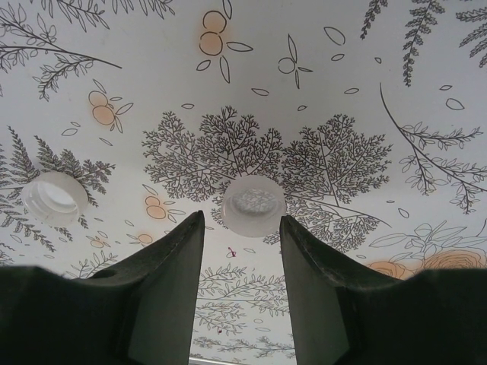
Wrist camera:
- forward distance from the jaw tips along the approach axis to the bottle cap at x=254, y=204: 1.3 cm.
